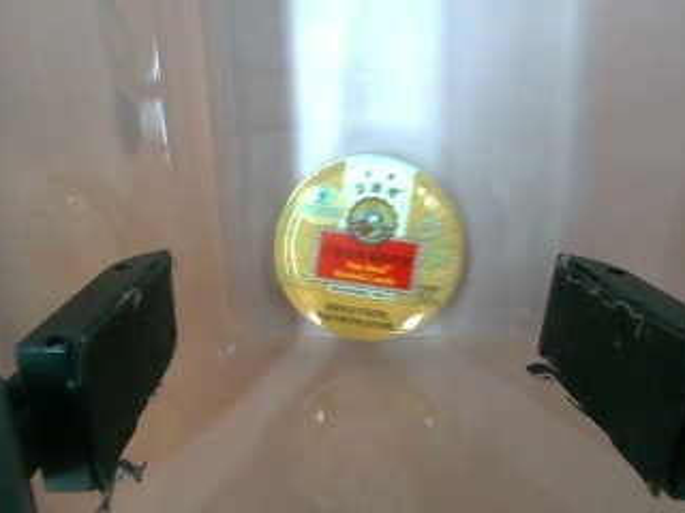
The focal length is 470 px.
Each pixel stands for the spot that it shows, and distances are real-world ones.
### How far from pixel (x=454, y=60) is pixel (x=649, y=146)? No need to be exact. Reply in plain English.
The actual distance between pixel (x=649, y=146) and pixel (x=454, y=60) is close to 3 inches.

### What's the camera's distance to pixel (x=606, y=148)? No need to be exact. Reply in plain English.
The scene depth at pixel (x=606, y=148) is 7 inches.

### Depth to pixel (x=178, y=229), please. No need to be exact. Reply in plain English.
From the viewpoint of this photo, pixel (x=178, y=229) is 8 inches away.

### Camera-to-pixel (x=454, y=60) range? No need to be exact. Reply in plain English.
The range from the camera to pixel (x=454, y=60) is 7 inches.

